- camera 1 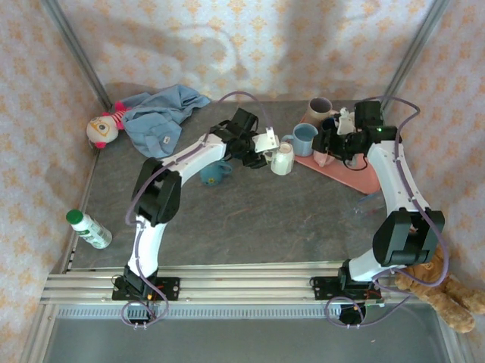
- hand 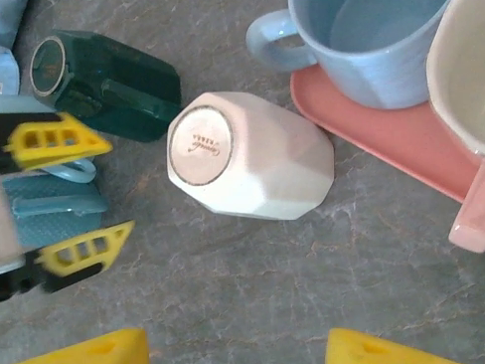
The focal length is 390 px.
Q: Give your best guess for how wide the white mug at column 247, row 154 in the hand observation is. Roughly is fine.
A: About 7 centimeters, judging by the image.
